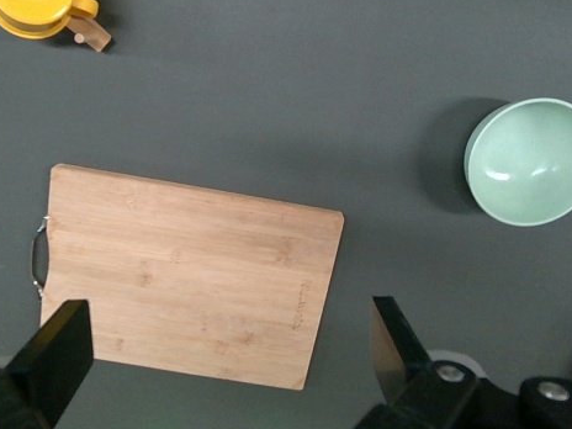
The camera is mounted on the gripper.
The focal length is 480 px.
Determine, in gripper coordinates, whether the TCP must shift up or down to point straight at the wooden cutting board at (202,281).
Down.
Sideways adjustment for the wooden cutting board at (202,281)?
Left 6 cm.
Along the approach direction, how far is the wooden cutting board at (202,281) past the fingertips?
38 cm.
